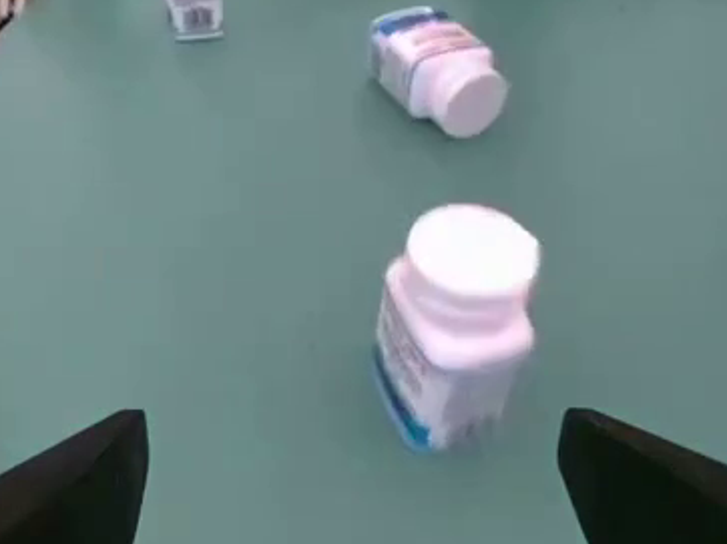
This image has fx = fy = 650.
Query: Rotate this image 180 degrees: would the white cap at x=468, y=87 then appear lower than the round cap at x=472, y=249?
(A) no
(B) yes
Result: B
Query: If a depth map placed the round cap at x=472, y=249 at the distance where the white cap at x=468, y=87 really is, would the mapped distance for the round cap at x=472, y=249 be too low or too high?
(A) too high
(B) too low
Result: A
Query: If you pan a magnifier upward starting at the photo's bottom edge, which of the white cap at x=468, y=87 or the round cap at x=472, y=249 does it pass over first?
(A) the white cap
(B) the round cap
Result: B
